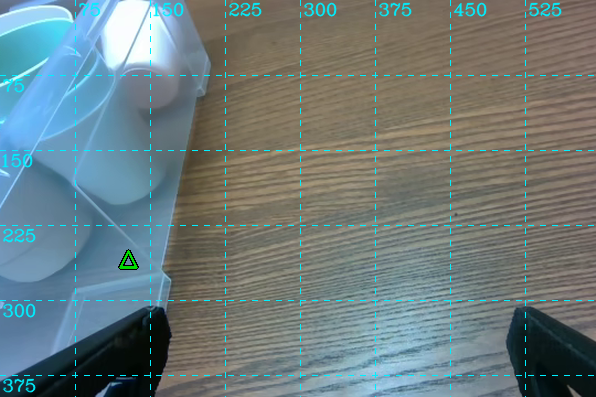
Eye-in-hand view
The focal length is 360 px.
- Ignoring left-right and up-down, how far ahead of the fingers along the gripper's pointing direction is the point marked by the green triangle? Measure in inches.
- ~4.3 in.
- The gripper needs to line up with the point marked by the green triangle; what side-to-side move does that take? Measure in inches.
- 5.0 in to the left.
